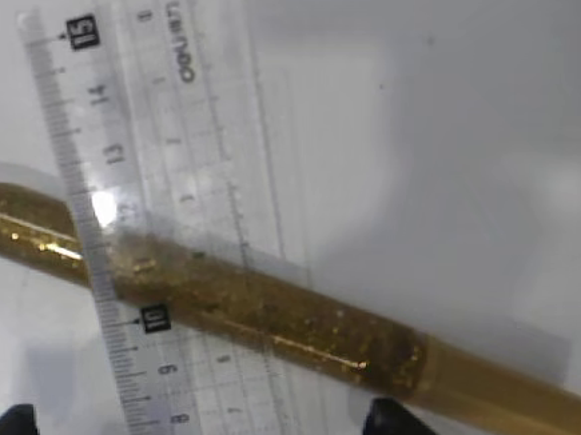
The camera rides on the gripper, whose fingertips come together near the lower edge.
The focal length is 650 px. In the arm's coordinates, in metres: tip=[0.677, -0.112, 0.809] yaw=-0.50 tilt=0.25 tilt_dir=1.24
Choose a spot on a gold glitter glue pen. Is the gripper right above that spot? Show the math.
Gold glitter glue pen: pixel (20, 224)
Where the gripper would land: (197, 409)
Offset right in the picture ≈ -0.033 m
Offset up in the picture ≈ 0.035 m
Picture right, in the arm's axes = (cos(yaw), sin(yaw)) = (cos(-0.50), sin(-0.50)) = (0.878, -0.479)
Picture up, in the arm's axes = (-sin(yaw), cos(yaw)) = (0.479, 0.878)
Move = offset right × picture right + offset up × picture up = -0.033 × (0.878, -0.479) + 0.035 × (0.479, 0.878) = (-0.012, 0.047) m
New position = tip + move = (0.677, -0.112) + (-0.012, 0.047) = (0.665, -0.065) m
Length of the move = √((-0.012)² + 0.047²) = 0.049 m
Lined up (within 0.02 m)? 0.049 ≥ 0.02, so no
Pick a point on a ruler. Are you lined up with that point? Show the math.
Ruler: pixel (144, 80)
Where the gripper would land: (197, 409)
Offset right in the picture ≈ -0.009 m
Offset up in the picture ≈ 0.060 m
Picture right, in the arm's axes = (cos(yaw), sin(yaw)) = (cos(-0.50), sin(-0.50)) = (0.878, -0.479)
Picture up, in the arm's axes = (-sin(yaw), cos(yaw)) = (0.479, 0.878)
Move = offset right × picture right + offset up × picture up = -0.009 × (0.878, -0.479) + 0.060 × (0.479, 0.878) = (0.021, 0.057) m
New position = tip + move = (0.677, -0.112) + (0.021, 0.057) = (0.698, -0.055) m
Length of the move = √(0.021² + 0.057²) = 0.061 m
Lined up (within 0.02 m)? 0.061 ≥ 0.02, so no
